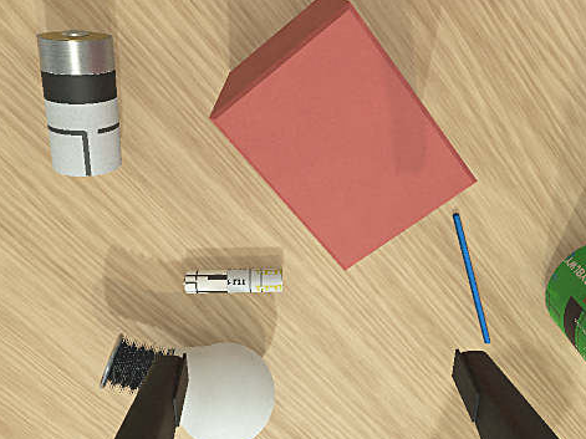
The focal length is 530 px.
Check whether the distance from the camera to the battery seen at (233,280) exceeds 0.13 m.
Yes.
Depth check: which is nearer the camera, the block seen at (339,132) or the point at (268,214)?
The block seen at (339,132).
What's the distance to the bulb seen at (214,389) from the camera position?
22.6 cm.
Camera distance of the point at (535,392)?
28.3 cm.
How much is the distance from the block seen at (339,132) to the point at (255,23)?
7.9 cm.
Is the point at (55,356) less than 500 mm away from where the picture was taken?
Yes.
